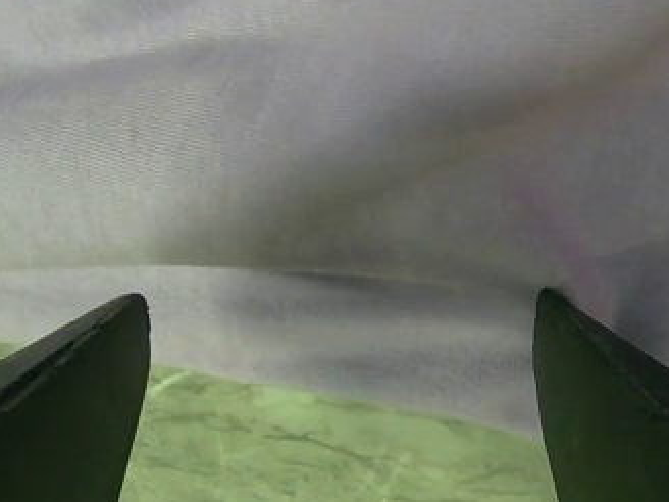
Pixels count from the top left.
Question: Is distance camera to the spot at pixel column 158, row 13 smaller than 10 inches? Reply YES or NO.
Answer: YES

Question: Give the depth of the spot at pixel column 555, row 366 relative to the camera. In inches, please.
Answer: It's about 5.1 inches away.

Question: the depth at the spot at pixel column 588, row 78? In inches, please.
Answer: I'd estimate 4.9 inches.

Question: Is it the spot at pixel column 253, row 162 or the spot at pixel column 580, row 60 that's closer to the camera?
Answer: That's the spot at pixel column 580, row 60.

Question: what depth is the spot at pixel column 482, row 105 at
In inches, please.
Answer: The camera is 5.2 inches from the spot at pixel column 482, row 105.

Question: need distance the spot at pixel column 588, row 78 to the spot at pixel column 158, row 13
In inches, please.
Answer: roughly 3.0 inches

